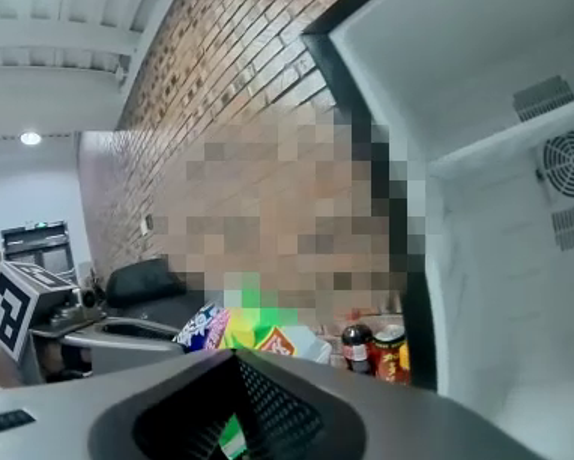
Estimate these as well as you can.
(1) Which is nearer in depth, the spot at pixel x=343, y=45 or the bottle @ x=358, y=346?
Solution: the spot at pixel x=343, y=45
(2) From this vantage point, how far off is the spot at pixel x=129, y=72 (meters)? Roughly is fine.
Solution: 1.21 m
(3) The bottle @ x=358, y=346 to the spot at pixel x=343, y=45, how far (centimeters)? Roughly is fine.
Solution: 44 cm
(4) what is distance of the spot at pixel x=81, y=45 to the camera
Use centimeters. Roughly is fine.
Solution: 87 cm
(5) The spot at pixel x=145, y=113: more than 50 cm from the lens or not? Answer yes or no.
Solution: yes
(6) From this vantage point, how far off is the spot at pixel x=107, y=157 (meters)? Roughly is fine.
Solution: 1.84 m
